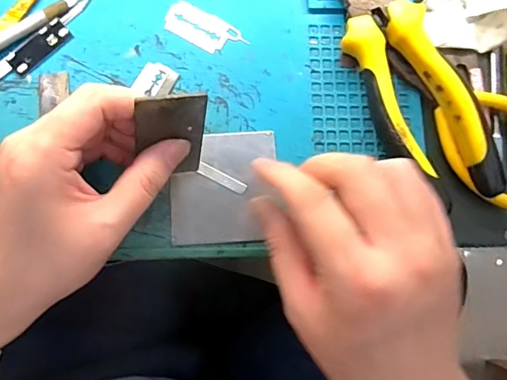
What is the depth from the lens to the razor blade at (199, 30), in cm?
30.1
